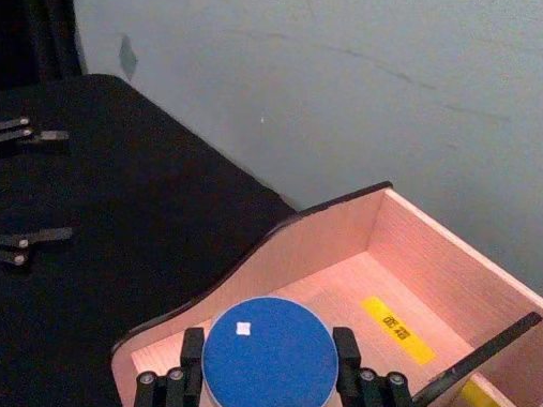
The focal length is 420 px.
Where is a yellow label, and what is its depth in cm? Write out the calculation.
Location: (393, 325)
Edges: (367, 299), (429, 360)
Apparent size = √((429 - 367)² + (360 - 299)²) = 87 px
Actual size ≈ 4.9 cm
Depth = focal length · actual size / apparent size = 420 · 4.9 / 87 = 23.7 cm
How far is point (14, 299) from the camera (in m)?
0.356
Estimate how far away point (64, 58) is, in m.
0.820
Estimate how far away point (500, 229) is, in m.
0.292
